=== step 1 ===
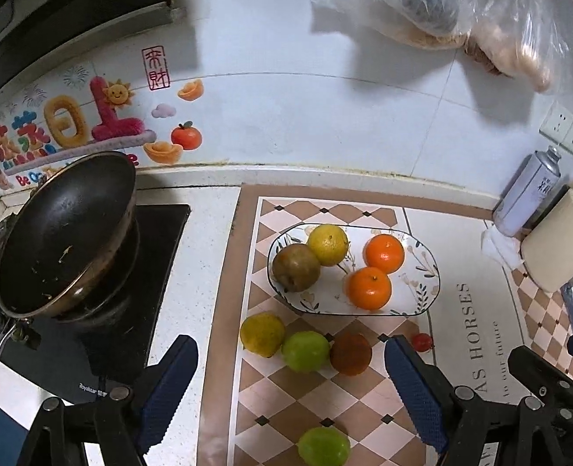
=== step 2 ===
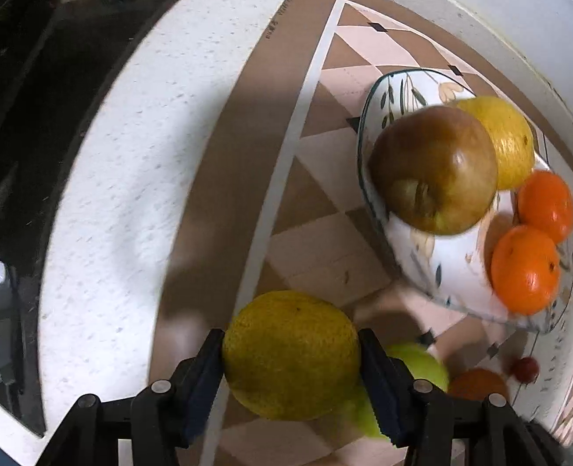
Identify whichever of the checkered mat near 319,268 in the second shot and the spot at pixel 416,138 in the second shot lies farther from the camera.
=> the checkered mat near 319,268 in the second shot
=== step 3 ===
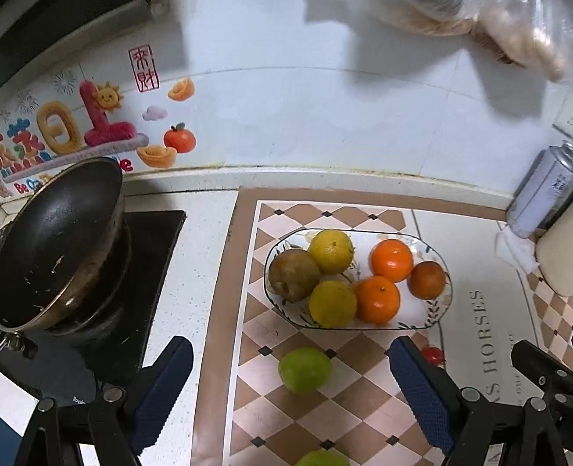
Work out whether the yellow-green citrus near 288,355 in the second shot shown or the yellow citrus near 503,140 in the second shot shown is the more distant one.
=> the yellow citrus
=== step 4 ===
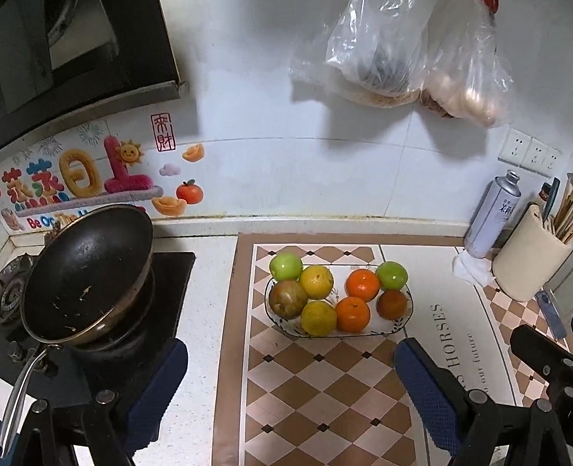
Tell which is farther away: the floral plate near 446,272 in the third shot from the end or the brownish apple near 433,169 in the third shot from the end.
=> the floral plate
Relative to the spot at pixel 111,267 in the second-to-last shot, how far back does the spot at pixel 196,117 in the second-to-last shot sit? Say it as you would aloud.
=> ten centimetres
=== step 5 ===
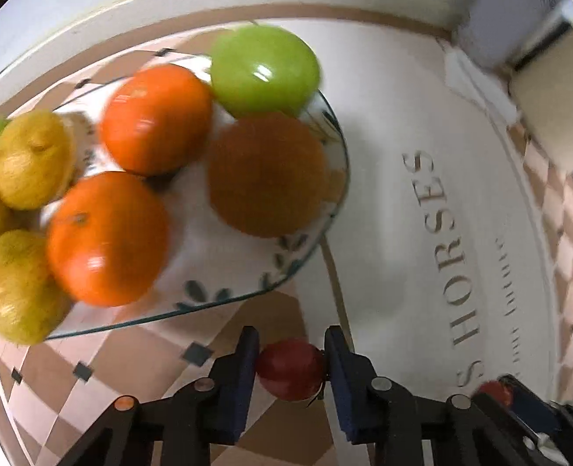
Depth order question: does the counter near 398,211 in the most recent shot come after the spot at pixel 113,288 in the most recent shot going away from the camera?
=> yes
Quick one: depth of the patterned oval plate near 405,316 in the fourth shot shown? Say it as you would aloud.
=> forty-five centimetres
